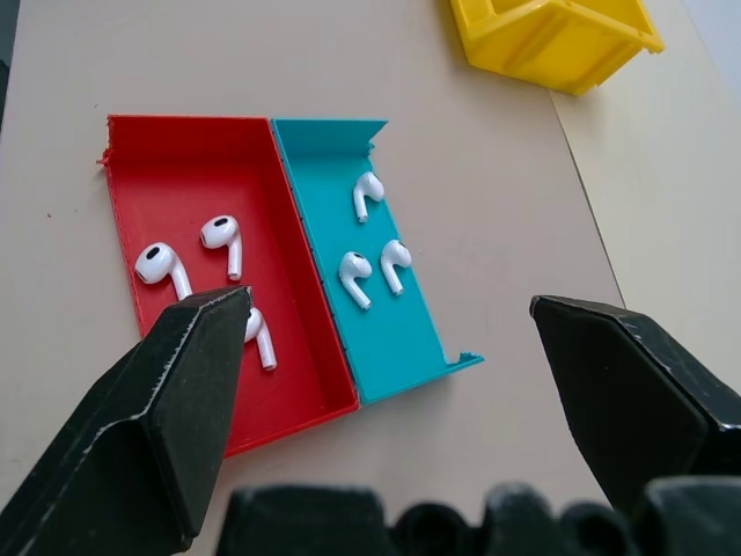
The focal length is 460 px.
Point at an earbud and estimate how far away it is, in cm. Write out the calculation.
Pixel: (158, 261)
Opposite edges: (149, 283), (181, 262)
Apparent size = sqrt((181 - 149)^2 + (283 - 262)^2) = 38 px
True size ≈ 1.5 cm
Depth = focal length * true size / apparent size = 460 * 1.5 / 38 = 18.2 cm
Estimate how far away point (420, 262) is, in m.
0.264
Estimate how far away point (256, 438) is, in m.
0.177
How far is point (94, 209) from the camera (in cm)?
19.8
